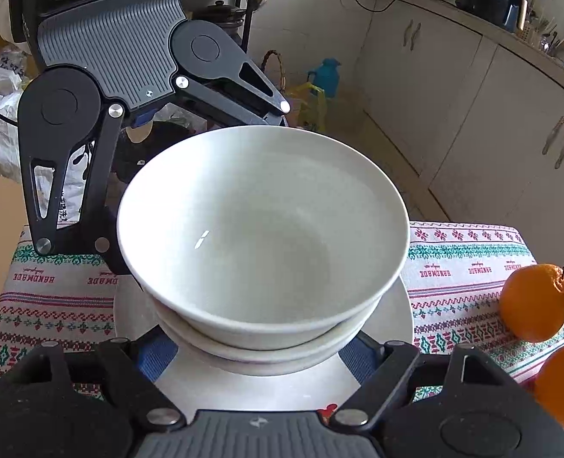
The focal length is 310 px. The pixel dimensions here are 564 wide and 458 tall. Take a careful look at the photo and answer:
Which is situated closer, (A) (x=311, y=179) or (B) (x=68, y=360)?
(B) (x=68, y=360)

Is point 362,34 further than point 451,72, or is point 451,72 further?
point 362,34

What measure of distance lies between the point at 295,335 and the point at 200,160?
91 millimetres

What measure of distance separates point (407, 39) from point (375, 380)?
1.544 m

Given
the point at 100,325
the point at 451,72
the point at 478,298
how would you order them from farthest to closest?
the point at 451,72 → the point at 478,298 → the point at 100,325

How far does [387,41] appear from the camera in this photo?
1.324 m

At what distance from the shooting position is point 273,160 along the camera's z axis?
0.490ft

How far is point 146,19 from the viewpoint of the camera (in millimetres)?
130

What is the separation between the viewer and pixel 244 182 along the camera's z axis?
5.95 inches

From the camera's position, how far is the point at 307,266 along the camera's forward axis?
0.467 feet

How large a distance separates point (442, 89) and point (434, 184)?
1.300 feet

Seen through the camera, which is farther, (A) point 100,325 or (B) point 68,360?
(A) point 100,325

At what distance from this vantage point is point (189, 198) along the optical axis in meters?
0.139

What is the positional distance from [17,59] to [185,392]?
124.7cm

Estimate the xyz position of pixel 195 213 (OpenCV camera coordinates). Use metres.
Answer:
(-0.039, -0.008, 0.142)

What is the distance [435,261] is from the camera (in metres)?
0.290

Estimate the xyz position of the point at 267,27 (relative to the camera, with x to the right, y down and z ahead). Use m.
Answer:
(-0.054, -1.010, 1.361)

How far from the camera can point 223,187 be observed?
14.8 cm

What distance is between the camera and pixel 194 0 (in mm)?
1180

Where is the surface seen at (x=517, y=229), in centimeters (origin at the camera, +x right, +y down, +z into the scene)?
(75.7, -1.2, 81.5)

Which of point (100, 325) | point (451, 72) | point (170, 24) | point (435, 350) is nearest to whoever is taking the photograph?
point (170, 24)

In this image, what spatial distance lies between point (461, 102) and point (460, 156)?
205 millimetres

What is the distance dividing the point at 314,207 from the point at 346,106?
5.305 feet
